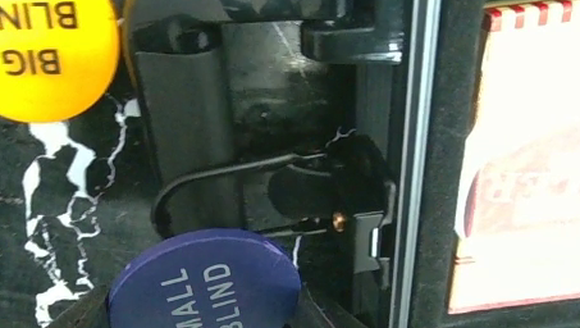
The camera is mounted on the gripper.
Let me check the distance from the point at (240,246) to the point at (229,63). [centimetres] 5.9 centimetres
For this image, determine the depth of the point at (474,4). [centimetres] 12.0 centimetres
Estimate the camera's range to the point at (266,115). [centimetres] 16.9 centimetres
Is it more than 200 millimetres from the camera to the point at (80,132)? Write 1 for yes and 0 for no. 0
